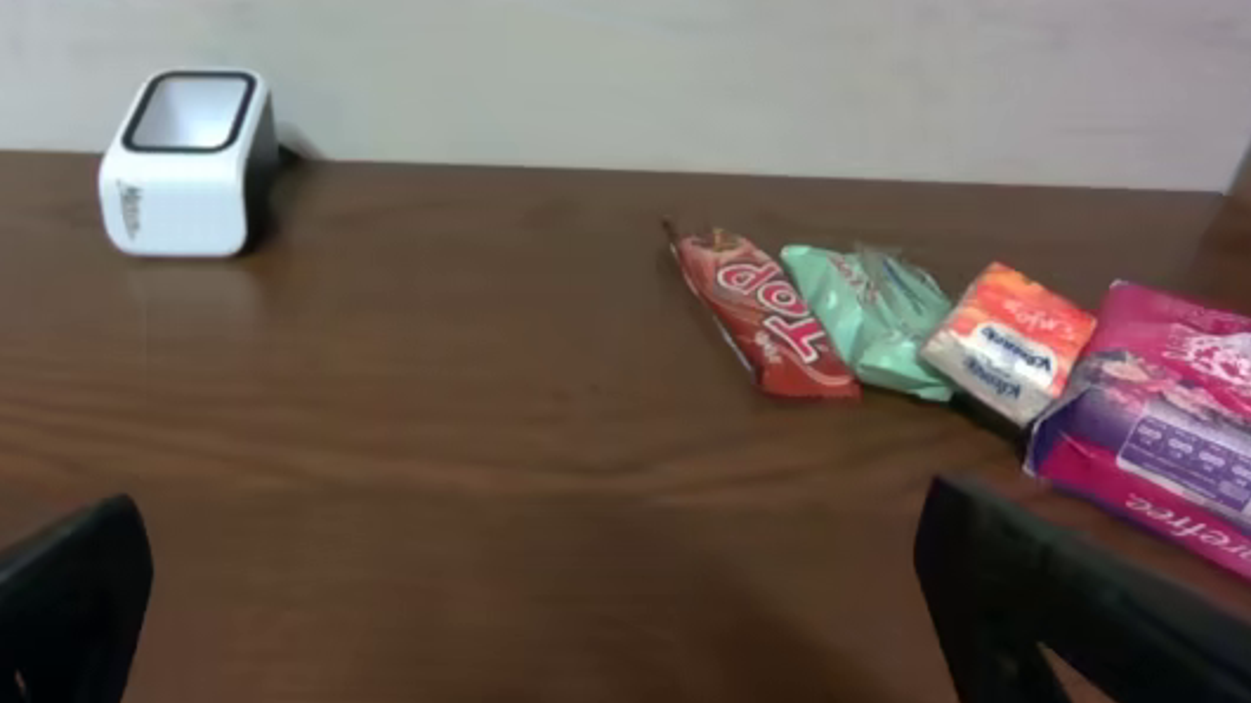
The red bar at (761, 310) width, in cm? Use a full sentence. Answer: The real width of the red bar at (761, 310) is roughly 4.8 centimeters.
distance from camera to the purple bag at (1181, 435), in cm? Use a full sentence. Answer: The purple bag at (1181, 435) has a depth from the camera of 28.9 centimeters.
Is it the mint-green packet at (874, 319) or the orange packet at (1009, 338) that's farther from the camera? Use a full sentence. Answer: Seen from the camera, of the mint-green packet at (874, 319) and the orange packet at (1009, 338) the further one is the mint-green packet.
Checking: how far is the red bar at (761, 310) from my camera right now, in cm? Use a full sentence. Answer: The distance from the camera to the red bar at (761, 310) is 40.7 centimeters.
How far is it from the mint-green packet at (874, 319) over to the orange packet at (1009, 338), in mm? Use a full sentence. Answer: Between the mint-green packet at (874, 319) and the orange packet at (1009, 338), the distance is 65 millimeters.
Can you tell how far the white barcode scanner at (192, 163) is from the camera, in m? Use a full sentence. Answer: The distance between the lens and the white barcode scanner at (192, 163) is 0.456 meters.
